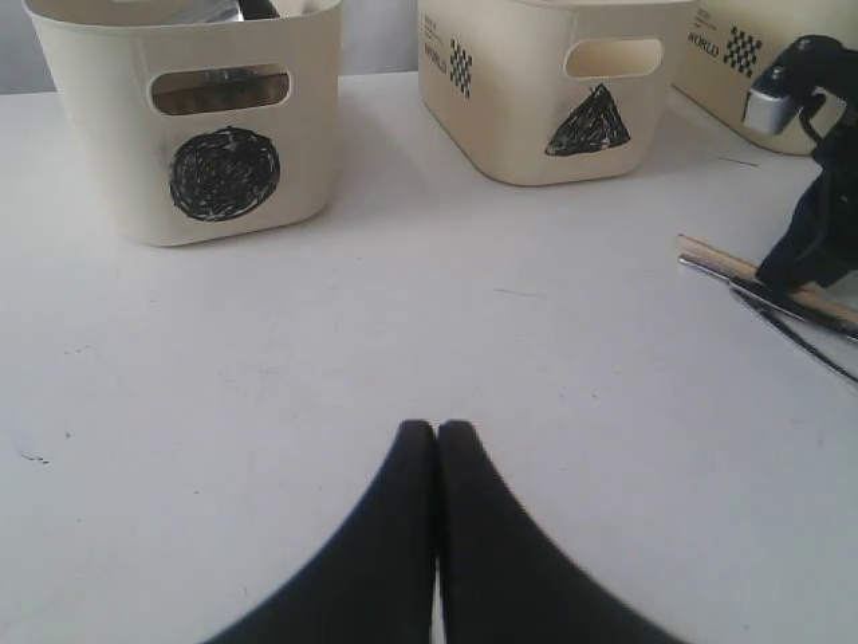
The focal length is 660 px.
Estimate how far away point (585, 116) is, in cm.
48.3
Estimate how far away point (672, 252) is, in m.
0.47
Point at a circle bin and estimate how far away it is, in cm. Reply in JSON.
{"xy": [204, 124], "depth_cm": 37.7}
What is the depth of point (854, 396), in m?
0.36
